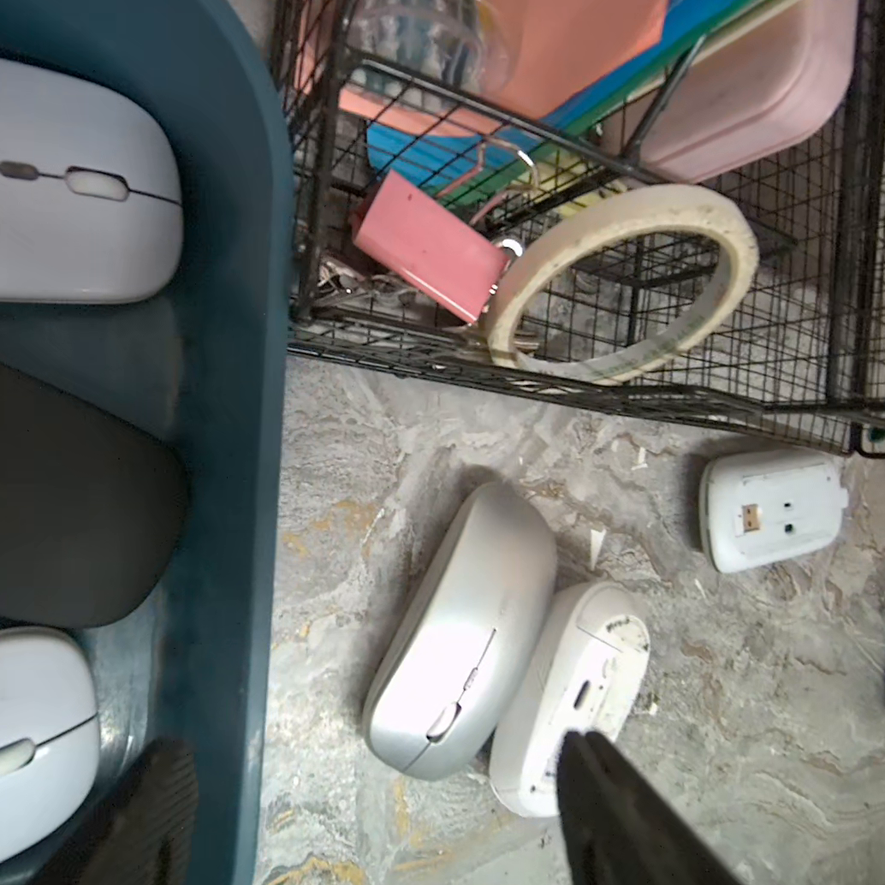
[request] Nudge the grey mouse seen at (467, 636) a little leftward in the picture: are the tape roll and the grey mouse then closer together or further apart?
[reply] Further apart
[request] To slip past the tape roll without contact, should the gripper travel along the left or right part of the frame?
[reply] Left
